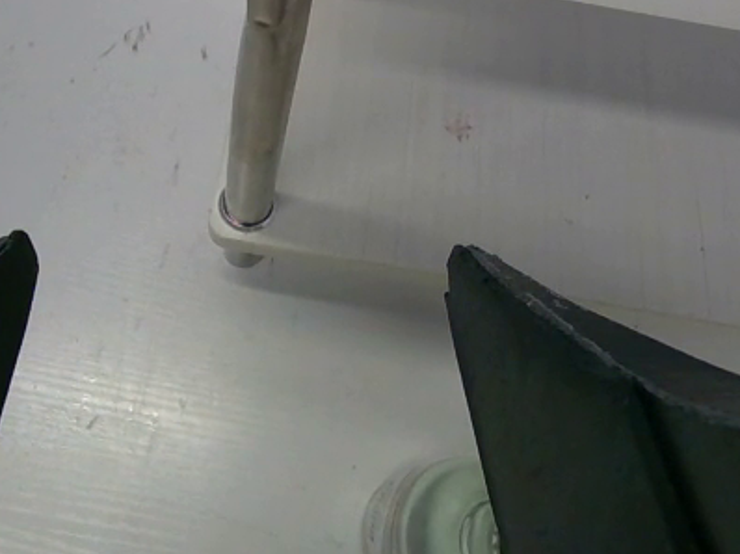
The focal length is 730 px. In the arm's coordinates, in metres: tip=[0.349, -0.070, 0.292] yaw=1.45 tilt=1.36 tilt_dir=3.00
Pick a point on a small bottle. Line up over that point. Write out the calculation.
Small bottle: pixel (428, 534)
Going straight down, the gripper lands at: (207, 439)
Offset right in the picture ≈ 0.083 m
Offset up in the picture ≈ -0.047 m
Picture right, in the arm's axes = (cos(yaw), sin(yaw)) = (cos(1.45), sin(1.45)) = (0.121, 0.993)
Picture up, in the arm's axes = (-sin(yaw), cos(yaw)) = (-0.993, 0.121)
Move = offset right × picture right + offset up × picture up = 0.083 × (0.121, 0.993) + (-0.047) × (-0.993, 0.121) = (0.057, 0.077) m
Goal = tip + move = (0.349, -0.070) + (0.057, 0.077) = (0.406, 0.007) m
Length of the move = √(0.057² + 0.077²) = 0.096 m
Lined up before the move (within 0.02 m)? 0.096 ≥ 0.02, so no
